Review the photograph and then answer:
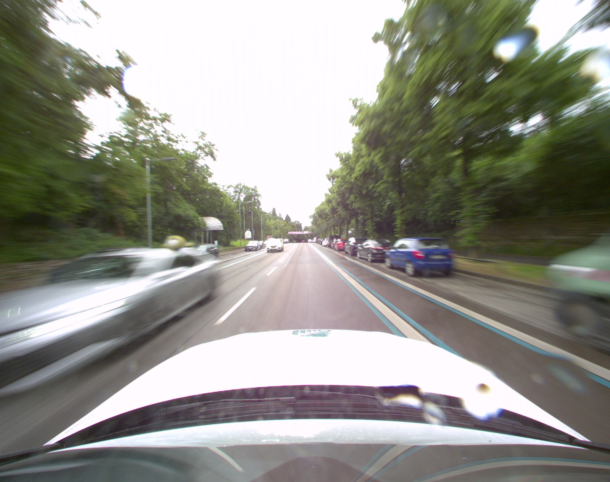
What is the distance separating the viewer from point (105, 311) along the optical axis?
3.49 m

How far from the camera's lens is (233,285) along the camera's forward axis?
836cm

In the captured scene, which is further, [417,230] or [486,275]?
[417,230]

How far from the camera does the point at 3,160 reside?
6.43 metres

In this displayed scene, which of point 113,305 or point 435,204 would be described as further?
point 435,204

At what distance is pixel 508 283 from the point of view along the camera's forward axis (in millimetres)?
7156

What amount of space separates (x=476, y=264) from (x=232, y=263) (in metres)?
14.3

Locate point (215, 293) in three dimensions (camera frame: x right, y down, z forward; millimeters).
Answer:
(-2470, 1435, 6767)

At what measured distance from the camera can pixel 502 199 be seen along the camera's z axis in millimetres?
15295

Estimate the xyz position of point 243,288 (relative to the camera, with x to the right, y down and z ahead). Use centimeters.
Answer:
(-197, 149, 777)

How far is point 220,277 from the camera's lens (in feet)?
23.0

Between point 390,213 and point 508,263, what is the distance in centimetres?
2706

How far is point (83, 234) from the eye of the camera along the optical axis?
17.7 metres

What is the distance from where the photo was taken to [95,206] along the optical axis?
1876 centimetres

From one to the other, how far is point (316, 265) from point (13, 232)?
56.2 ft

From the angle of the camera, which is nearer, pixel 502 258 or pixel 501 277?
pixel 501 277

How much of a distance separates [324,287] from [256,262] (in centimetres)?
1011

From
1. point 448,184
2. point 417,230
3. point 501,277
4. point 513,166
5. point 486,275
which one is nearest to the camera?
point 501,277

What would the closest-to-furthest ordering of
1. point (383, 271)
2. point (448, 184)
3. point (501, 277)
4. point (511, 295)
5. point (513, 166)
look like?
point (511, 295), point (501, 277), point (383, 271), point (513, 166), point (448, 184)

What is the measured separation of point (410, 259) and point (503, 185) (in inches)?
373

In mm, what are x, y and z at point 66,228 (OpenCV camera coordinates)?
(-17652, -949, 18211)

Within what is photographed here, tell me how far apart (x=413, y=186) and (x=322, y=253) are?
1041 cm

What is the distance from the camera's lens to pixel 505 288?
6848 millimetres
